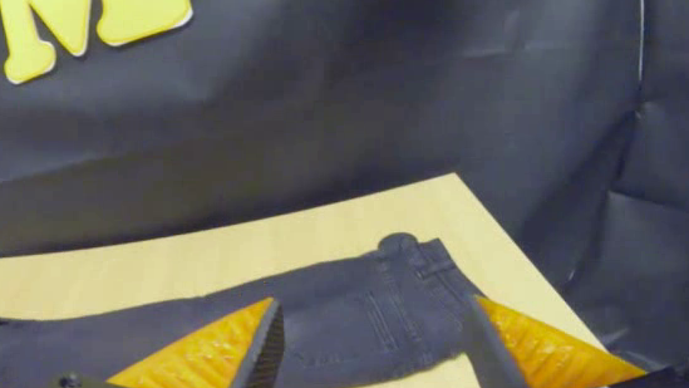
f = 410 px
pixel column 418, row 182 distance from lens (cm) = 67.5
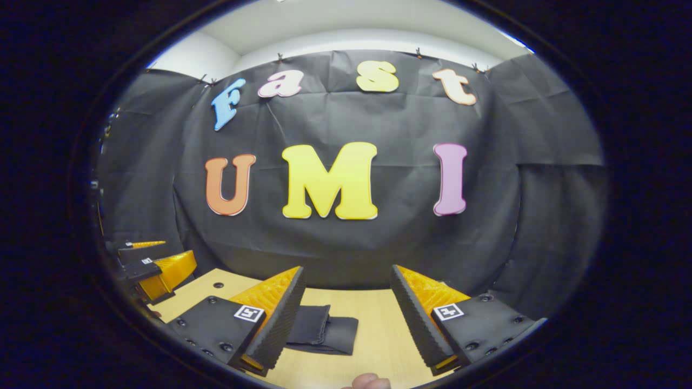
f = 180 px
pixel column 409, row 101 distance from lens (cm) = 61.6
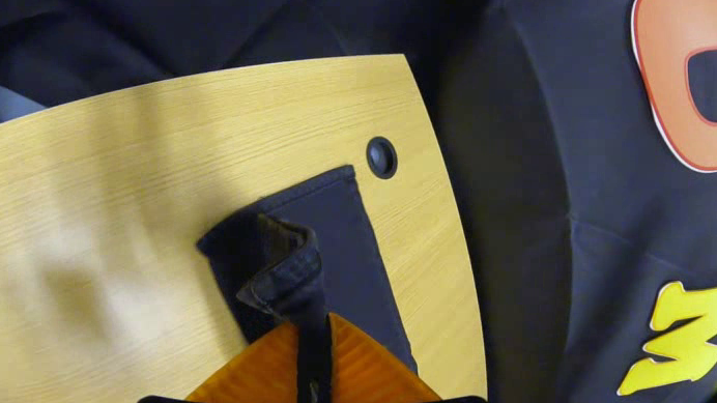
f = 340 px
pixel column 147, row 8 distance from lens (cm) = 43.8
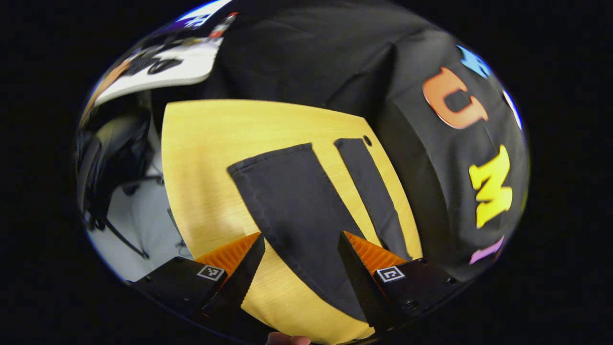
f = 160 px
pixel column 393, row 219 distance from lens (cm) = 38.1
